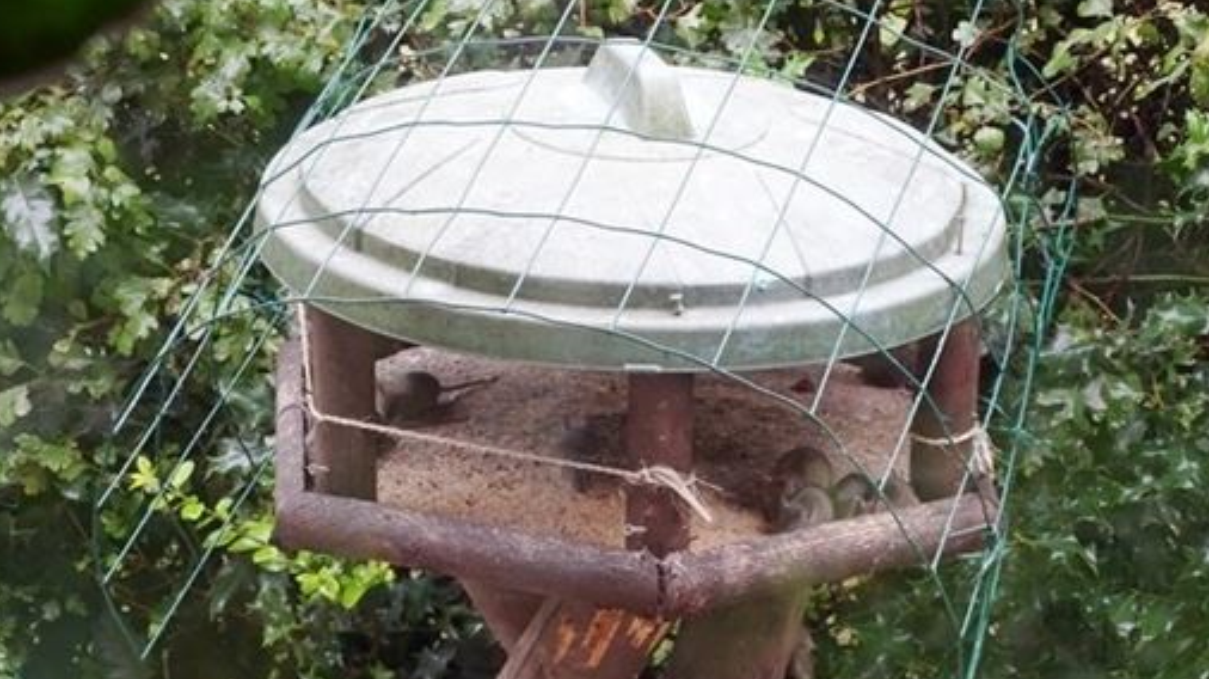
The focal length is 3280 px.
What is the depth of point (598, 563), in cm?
213.1
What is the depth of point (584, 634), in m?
2.36
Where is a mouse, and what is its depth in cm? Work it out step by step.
Pixel: (419, 398)
Edge pixels: (378, 402), (495, 378)
Apparent size = √((495 − 378)² + (402 − 378)²) = 119 px
Real size ≈ 8.5 cm
Distance = focal length × real size / apparent size = 3280 × 8.5 / 119 = 234.3 cm
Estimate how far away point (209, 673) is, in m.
3.44
